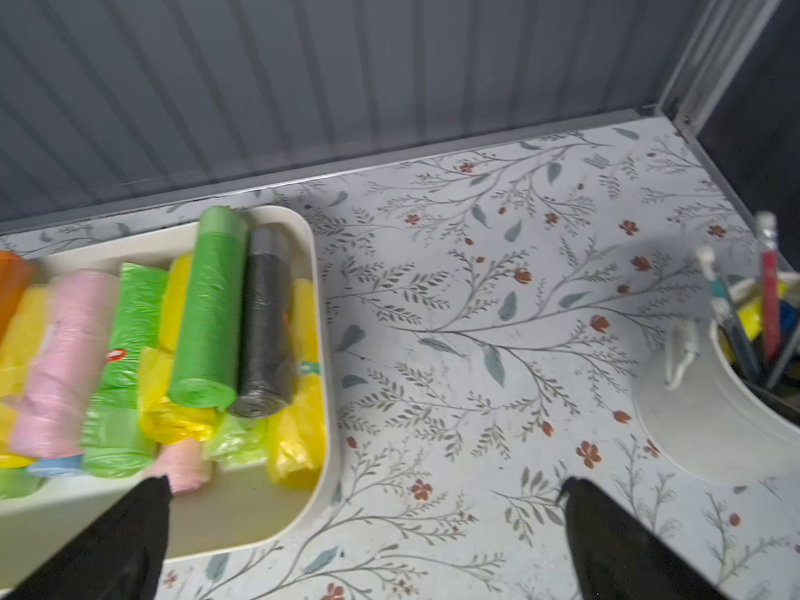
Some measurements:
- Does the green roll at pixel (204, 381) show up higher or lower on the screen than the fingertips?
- higher
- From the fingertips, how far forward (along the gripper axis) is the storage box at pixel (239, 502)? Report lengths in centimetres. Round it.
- 13cm
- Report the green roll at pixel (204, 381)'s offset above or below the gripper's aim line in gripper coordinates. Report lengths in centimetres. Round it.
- 8cm down
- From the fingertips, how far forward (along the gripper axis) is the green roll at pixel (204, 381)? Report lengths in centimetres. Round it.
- 13cm
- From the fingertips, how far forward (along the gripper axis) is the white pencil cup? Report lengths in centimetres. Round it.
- 12cm
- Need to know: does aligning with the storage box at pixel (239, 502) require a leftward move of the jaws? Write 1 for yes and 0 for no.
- 1
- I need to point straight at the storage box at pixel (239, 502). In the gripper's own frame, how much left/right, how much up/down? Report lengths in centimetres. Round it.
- 10cm to the left, then 19cm down
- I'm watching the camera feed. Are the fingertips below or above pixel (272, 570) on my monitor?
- above
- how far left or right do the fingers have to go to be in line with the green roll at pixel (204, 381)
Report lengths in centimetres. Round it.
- 11cm to the left
